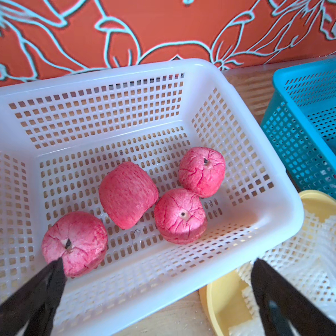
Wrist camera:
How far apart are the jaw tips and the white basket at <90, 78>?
Approximately 243 mm
